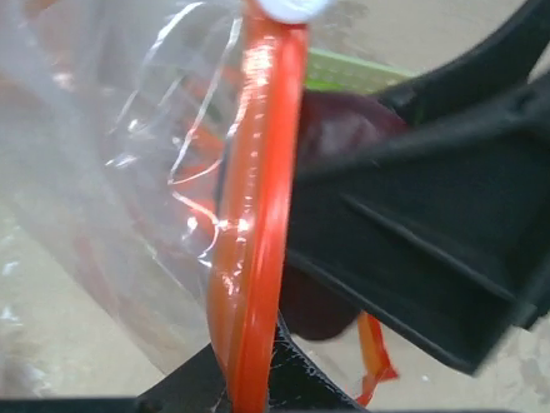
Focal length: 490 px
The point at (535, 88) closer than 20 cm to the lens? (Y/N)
Y
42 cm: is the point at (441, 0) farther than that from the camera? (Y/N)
Y
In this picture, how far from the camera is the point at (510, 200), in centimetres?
11.4 cm
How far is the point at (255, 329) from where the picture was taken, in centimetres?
7.8 cm
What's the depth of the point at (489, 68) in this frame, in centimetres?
18.2 cm
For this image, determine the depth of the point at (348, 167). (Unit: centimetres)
12.1 cm
